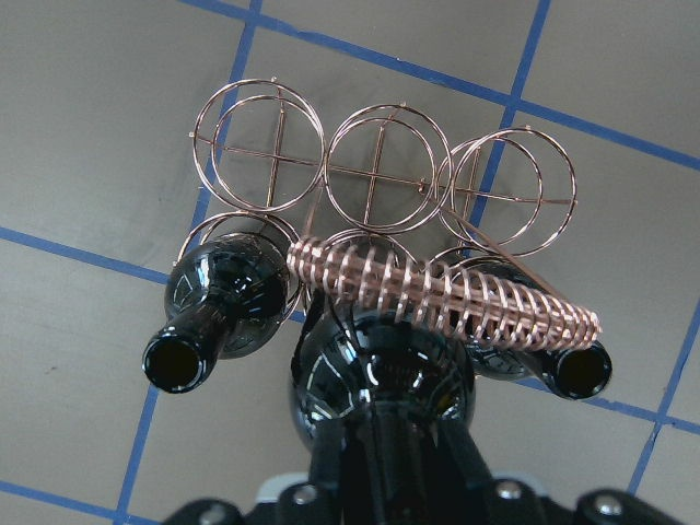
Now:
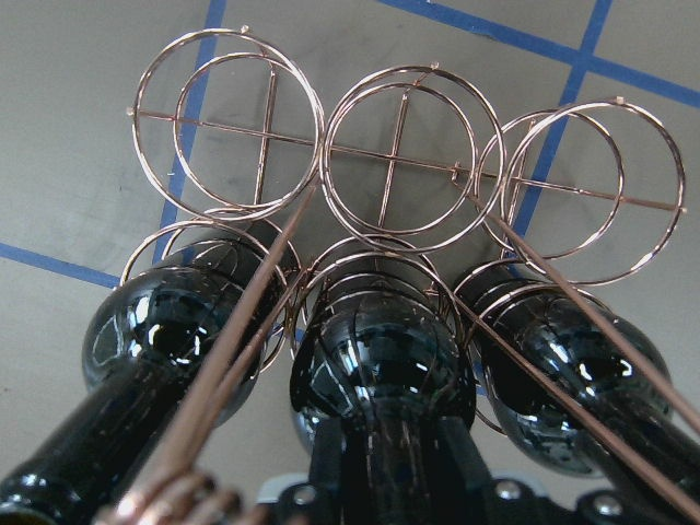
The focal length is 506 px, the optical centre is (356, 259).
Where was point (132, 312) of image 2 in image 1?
[198, 267]
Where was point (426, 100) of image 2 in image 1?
[398, 131]
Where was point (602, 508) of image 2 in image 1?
on the gripper
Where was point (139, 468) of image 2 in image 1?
[224, 343]
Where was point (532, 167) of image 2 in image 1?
[479, 182]
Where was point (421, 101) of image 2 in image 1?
[394, 131]
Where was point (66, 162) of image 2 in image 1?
[117, 179]
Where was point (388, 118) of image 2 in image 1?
[370, 145]
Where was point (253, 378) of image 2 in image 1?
[278, 320]
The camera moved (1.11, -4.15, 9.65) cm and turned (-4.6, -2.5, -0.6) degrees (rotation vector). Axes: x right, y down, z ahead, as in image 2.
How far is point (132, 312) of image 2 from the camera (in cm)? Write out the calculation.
Match in image 1: (198, 267)
Lens distortion: small
Corrected for the turn = (198, 267) rotated by (4.6, 2.5, 0.6) degrees = (222, 225)
Shift in x = 222 − 132 = 90 px
Pixels from centre = 222 − 356 = -134 px
Depth = (focal length × move right − pixels from centre × move ahead) ÷ shift = (506 × 1.11 − (-134) × 9.65) ÷ 90 = (561.66 − (-1293.1)) ÷ 90 = 1854.76 ÷ 90 = 20.6 cm
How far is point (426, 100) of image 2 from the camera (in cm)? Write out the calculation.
Match in image 1: (398, 131)
Lens distortion: small
Corrected for the turn = (398, 131) rotated by (4.6, 2.5, 0.6) degrees = (423, 87)
Shift in y = 87 − 100 = -13 px
Pixels from centre = 87 − 259 = -172 px
Depth = (focal length × move down − pixels from centre × move ahead) ÷ shift = (506 × (-4.15) − (-172) × 9.65) ÷ (-13) = (-2099.9 − (-1659.8)) ÷ (-13) = -440.1 ÷ (-13) = 33.9 cm
